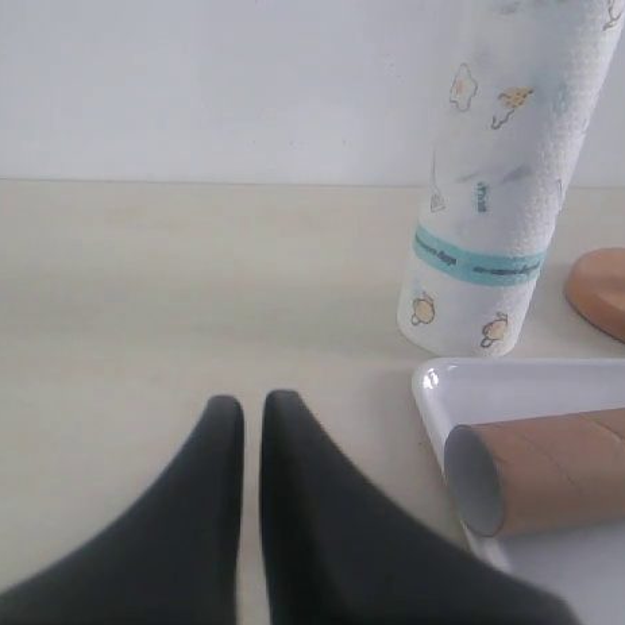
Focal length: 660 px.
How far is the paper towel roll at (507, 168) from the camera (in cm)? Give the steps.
Physical size ≈ 7.8 cm
Edges: (434, 144), (566, 188)
Apparent size = sqrt((566 - 434)^2 + (188 - 144)^2) = 139 px
Distance from the camera = focal length * physical size / apparent size = 660 * 7.8 / 139 = 37.0 cm
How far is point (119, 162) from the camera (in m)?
0.659
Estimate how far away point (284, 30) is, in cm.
59.6
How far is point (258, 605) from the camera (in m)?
0.283
